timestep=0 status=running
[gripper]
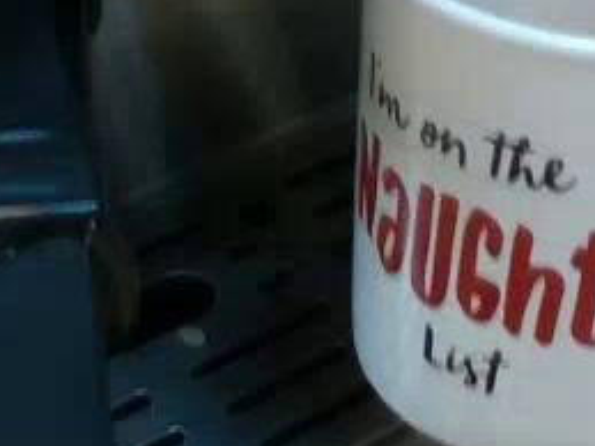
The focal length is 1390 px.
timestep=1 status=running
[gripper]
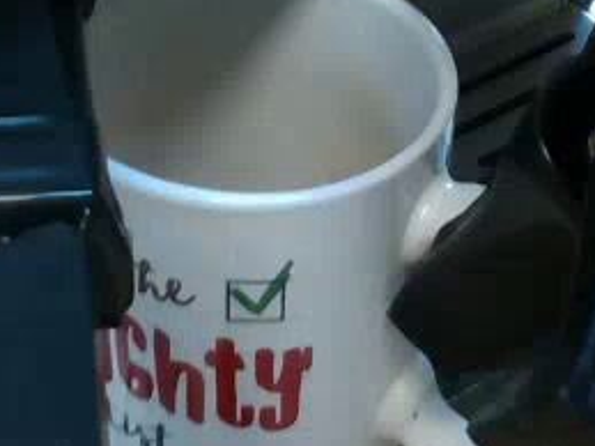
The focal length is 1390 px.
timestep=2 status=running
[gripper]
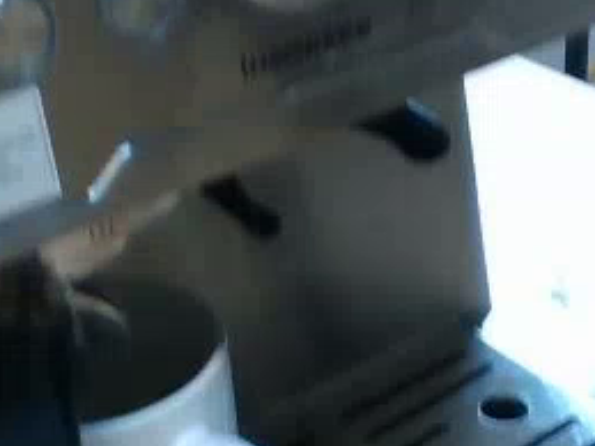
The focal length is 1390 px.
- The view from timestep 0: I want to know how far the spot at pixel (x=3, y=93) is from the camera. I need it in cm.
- around 19.2cm
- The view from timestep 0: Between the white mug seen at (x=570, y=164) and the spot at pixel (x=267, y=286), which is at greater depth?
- the spot at pixel (x=267, y=286)
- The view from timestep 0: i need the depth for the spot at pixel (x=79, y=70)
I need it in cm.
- around 19.9cm
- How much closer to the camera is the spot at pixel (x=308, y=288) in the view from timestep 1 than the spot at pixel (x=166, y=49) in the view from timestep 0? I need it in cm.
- 11.9cm
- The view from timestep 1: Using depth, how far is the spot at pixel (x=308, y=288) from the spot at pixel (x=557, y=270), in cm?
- around 5.1cm
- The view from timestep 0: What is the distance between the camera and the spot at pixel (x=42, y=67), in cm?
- around 19.6cm
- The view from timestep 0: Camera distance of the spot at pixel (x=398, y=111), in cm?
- around 23.8cm
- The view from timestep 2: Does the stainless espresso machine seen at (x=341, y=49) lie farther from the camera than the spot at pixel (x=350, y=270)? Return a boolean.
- false
